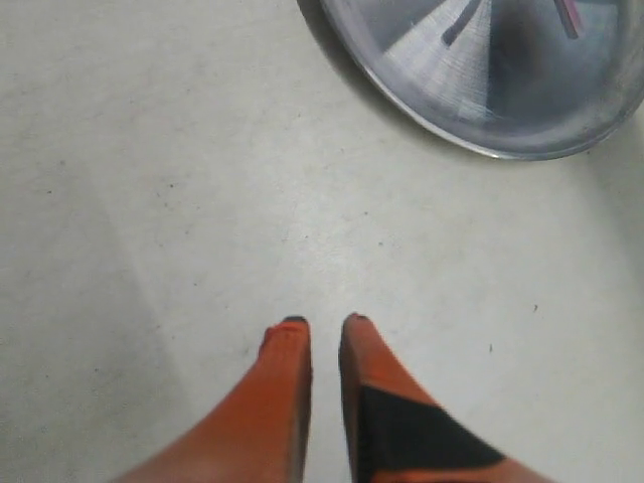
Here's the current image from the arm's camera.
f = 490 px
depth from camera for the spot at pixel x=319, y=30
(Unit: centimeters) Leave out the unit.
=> 26
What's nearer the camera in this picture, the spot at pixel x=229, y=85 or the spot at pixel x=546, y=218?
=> spot at pixel x=229, y=85
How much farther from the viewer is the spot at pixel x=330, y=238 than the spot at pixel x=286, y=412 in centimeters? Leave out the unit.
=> 17
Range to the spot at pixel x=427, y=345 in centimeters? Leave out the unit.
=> 25
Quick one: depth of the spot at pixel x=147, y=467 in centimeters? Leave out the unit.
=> 6
